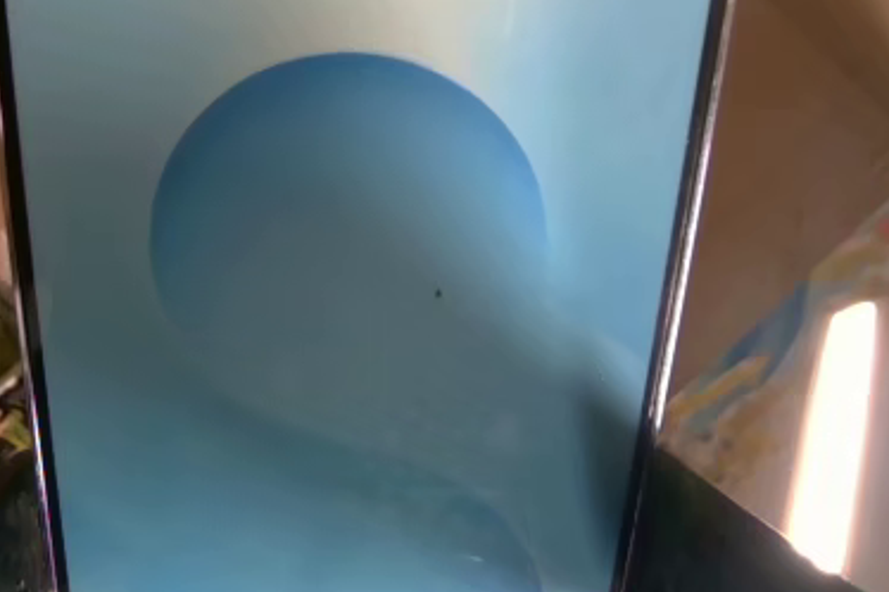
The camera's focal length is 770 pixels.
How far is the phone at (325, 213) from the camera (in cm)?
8.1
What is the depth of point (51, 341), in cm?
8.5
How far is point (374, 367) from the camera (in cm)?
8.7
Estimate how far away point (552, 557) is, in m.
0.09
